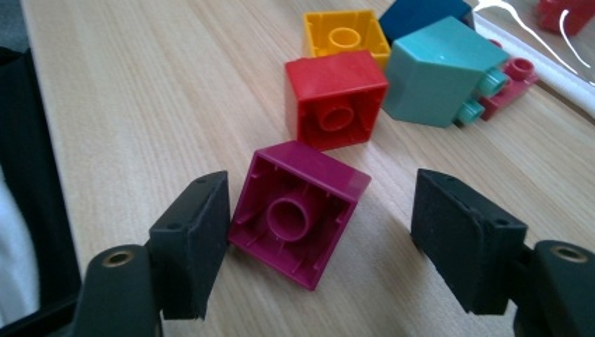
Tap the yellow brick near 347,34 on its side farthest from the teal brick near 438,72. Does it scoot left or right as the camera sees it? Answer: right
If motion from the teal brick near 438,72's position to the yellow brick near 347,34's position continued one more equal step, would it end up to the left or right of the yellow brick near 347,34? Answer: left
